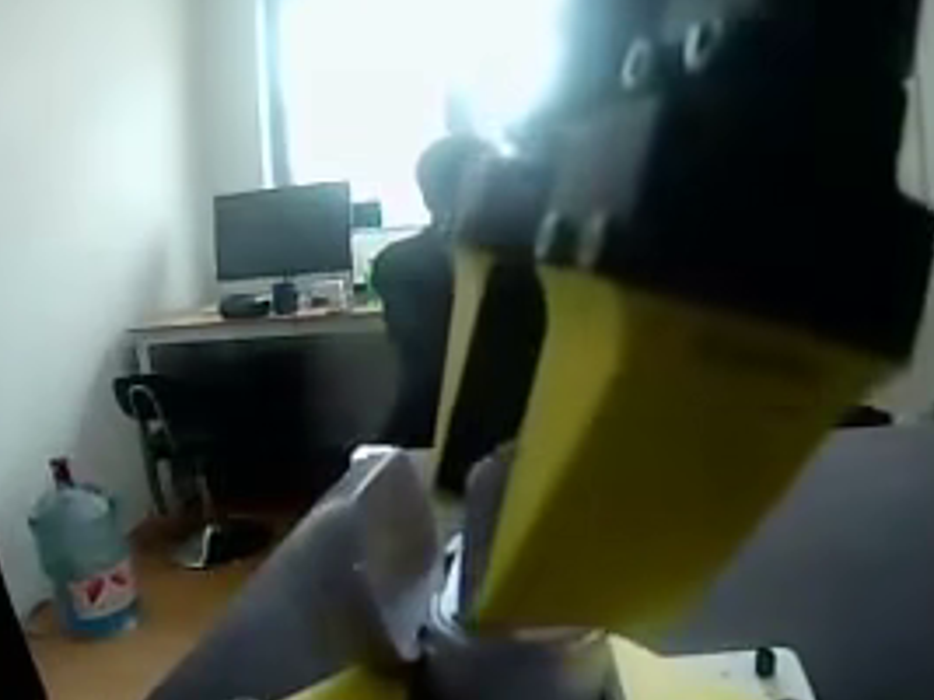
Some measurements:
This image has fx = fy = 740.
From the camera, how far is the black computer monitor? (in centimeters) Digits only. 256.7
